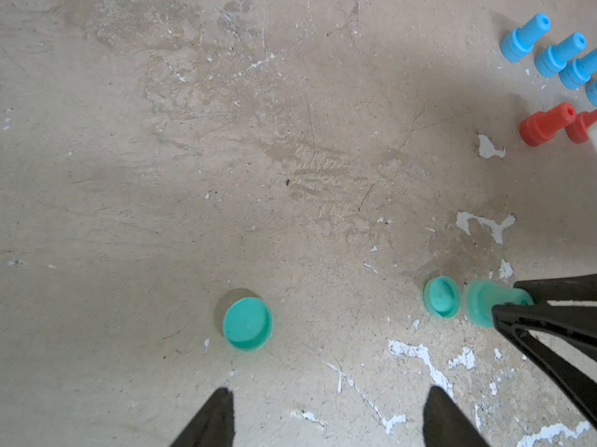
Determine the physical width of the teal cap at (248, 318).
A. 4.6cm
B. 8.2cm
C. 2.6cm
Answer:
C.
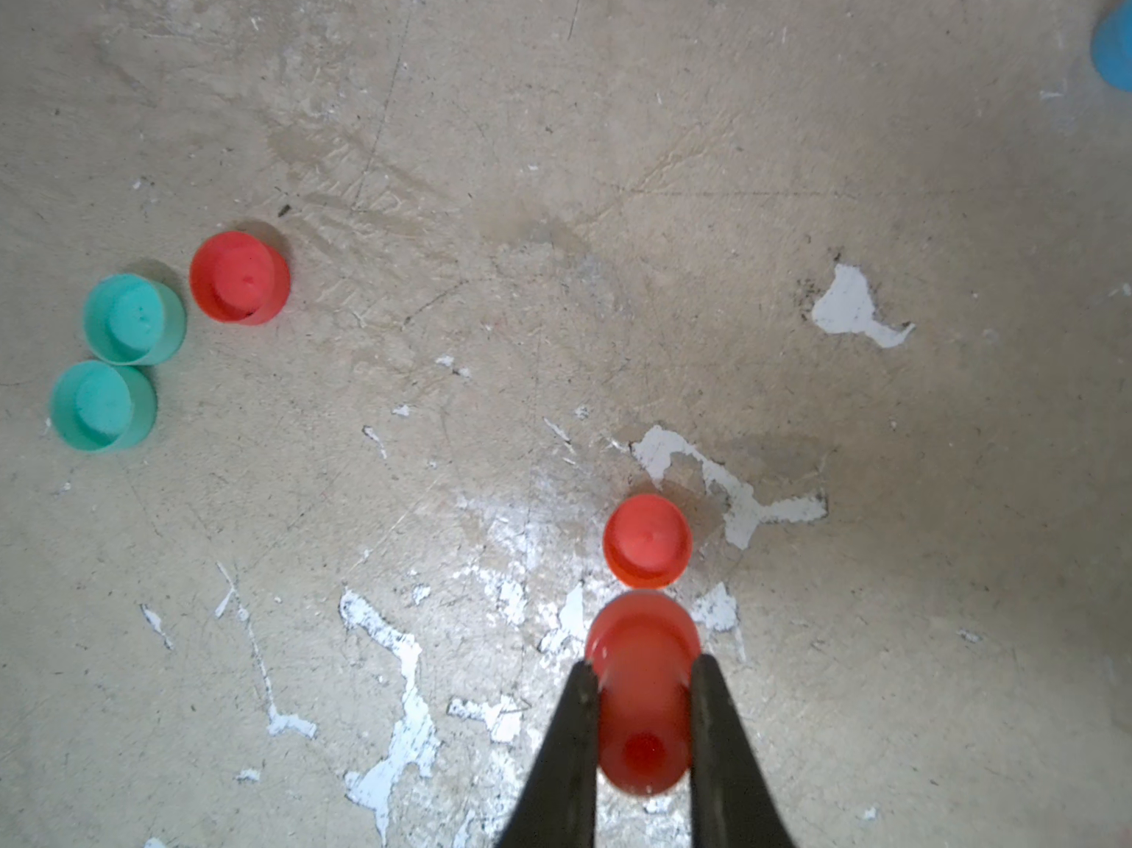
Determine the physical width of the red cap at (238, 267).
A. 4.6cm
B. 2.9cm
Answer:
B.
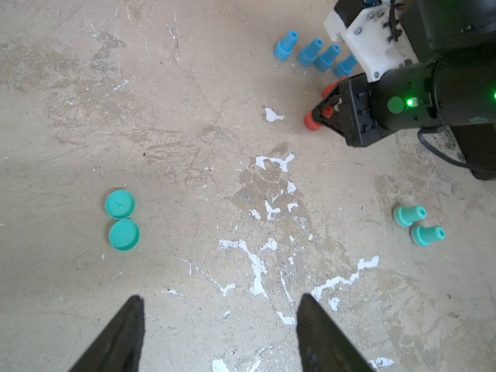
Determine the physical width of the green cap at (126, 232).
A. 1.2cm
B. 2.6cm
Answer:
B.
